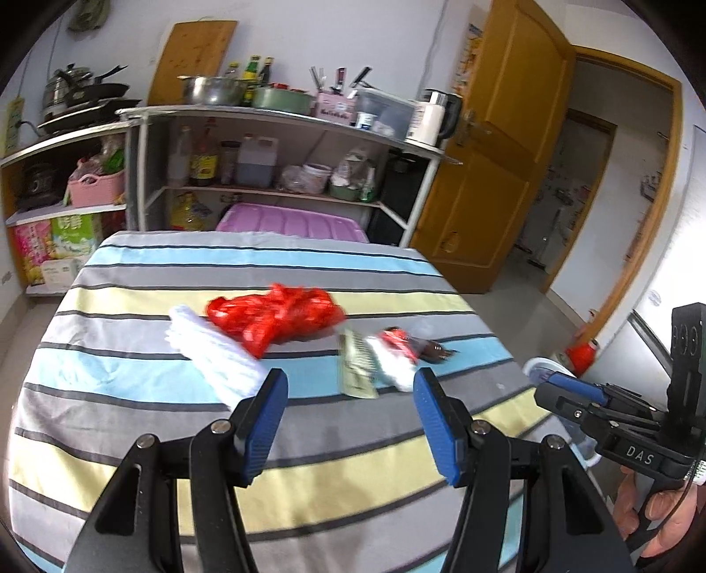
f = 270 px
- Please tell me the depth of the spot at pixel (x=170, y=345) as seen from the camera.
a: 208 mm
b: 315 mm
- a
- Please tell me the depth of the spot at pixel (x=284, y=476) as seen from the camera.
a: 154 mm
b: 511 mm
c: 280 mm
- a
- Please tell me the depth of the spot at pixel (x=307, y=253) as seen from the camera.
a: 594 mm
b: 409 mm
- b
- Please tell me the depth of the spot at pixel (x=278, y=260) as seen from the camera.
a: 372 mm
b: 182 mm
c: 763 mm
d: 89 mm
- a
